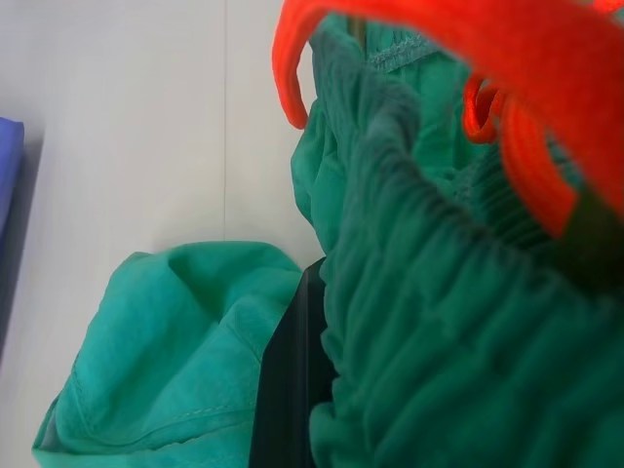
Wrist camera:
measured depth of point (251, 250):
22 cm
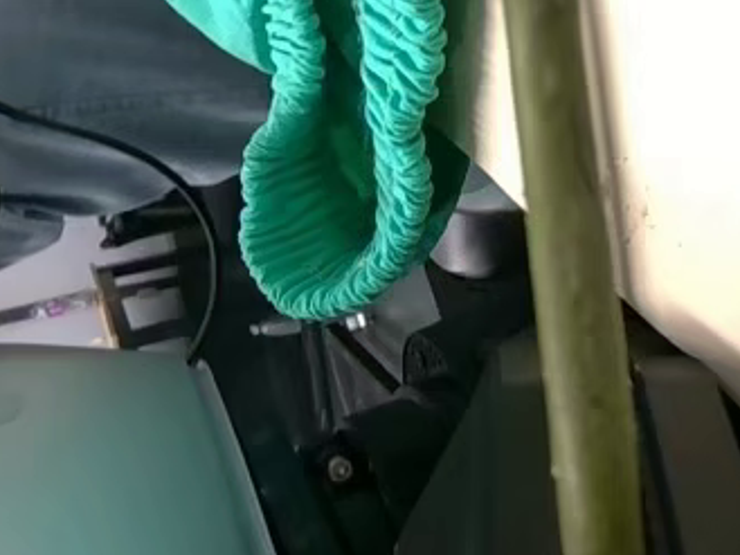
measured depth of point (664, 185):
8 cm
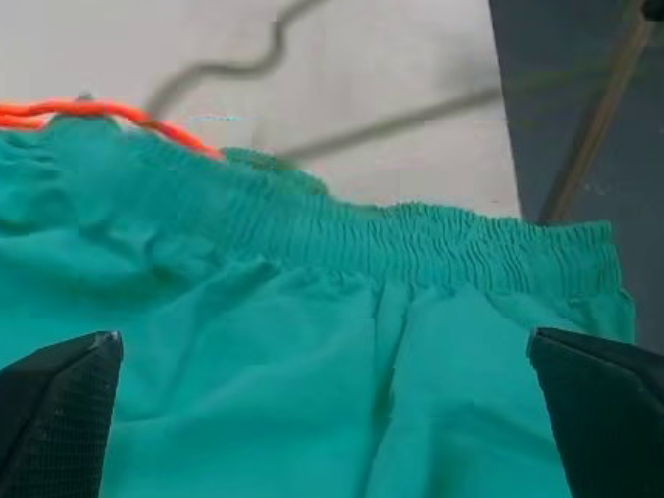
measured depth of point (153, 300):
15 cm
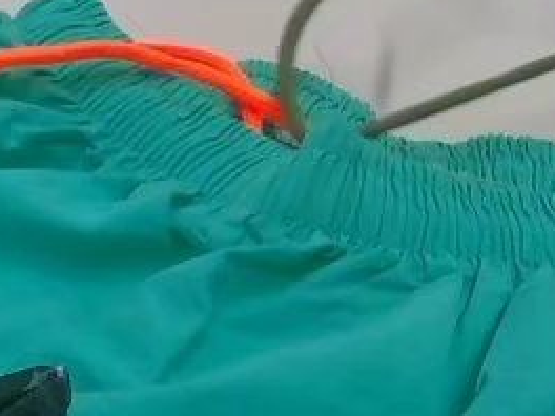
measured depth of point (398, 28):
28 cm
